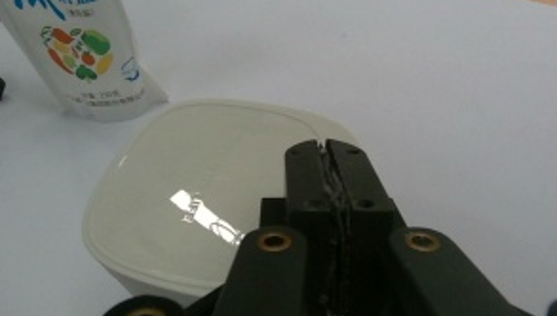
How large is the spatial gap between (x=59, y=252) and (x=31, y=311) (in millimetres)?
37

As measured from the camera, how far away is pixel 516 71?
309 mm

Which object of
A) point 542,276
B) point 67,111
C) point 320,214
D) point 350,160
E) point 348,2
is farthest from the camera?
point 348,2

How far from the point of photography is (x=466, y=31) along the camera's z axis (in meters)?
0.347

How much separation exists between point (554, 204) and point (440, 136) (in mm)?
78

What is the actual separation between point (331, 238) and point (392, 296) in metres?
0.015

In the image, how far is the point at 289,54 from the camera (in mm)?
357

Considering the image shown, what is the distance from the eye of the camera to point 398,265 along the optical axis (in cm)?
6.8

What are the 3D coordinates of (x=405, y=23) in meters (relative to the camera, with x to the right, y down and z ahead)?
(0.114, -0.120, 0.365)

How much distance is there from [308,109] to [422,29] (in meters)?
0.136

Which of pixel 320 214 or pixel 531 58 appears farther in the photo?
pixel 531 58

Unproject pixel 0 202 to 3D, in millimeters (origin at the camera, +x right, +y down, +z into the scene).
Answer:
(-195, 31, 292)

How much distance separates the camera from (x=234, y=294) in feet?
0.199

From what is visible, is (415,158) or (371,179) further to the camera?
(415,158)

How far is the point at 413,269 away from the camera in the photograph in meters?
0.065

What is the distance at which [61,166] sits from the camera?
0.307m

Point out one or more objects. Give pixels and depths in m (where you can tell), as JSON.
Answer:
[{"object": "bag", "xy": [63, 16], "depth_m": 0.268}, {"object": "glossy lid", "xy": [198, 198]}]

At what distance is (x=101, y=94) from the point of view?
311 mm
